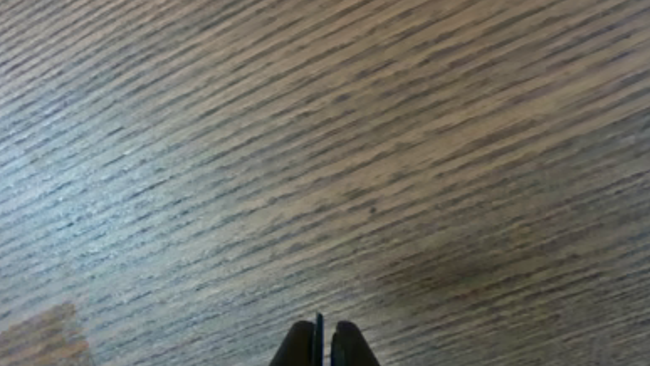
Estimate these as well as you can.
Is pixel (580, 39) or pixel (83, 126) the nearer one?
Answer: pixel (580, 39)
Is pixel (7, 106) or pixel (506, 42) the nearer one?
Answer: pixel (506, 42)
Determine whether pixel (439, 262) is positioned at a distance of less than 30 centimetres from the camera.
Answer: yes
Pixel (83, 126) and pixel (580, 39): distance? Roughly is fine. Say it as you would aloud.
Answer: eleven centimetres
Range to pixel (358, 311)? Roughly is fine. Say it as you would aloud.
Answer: twelve centimetres
